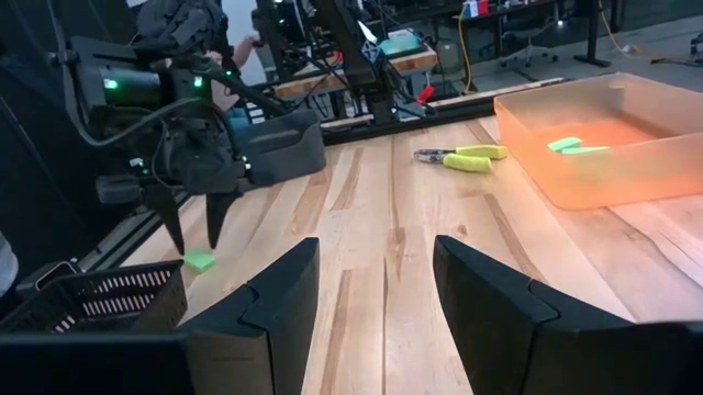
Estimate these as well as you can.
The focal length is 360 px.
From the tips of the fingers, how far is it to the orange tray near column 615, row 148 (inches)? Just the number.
12.9
